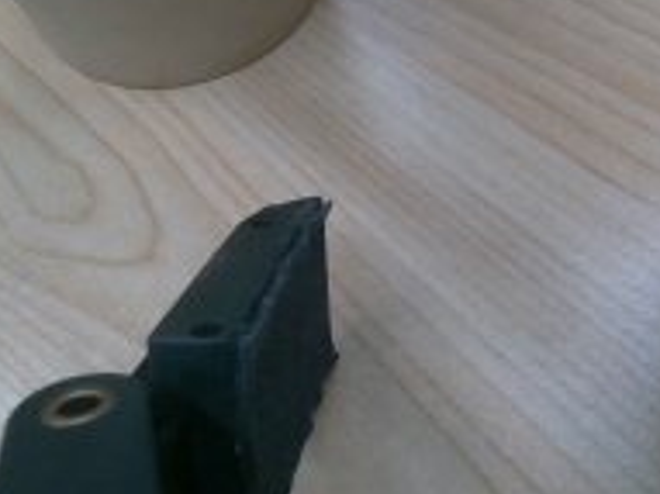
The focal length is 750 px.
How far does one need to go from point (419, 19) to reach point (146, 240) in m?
0.06

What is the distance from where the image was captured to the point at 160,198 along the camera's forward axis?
12.6 centimetres

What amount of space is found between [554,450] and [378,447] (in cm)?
2.3

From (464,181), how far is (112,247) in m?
0.06

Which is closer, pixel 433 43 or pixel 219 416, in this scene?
pixel 219 416

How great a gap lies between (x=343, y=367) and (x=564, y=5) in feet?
0.26

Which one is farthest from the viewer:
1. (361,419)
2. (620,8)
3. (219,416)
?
(620,8)

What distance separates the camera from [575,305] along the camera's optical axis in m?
0.11

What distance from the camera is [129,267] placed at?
0.12 meters

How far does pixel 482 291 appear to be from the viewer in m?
0.11

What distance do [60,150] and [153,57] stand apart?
0.02m

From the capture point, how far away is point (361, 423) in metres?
0.10

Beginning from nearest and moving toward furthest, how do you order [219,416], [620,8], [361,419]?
[219,416], [361,419], [620,8]

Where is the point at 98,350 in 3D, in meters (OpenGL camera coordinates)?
(-0.032, -0.015, -0.116)

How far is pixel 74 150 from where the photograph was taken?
0.437 ft

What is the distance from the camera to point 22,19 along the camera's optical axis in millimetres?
150

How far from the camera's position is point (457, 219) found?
0.12 m

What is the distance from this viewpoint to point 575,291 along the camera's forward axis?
0.11 m

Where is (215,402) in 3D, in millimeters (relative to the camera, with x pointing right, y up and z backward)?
(-9, -13, -66)

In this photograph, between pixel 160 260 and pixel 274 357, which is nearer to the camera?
pixel 274 357

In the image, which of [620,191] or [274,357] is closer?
[274,357]

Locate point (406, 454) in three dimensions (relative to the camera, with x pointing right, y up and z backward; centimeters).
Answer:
(1.0, -2.7, -10.1)
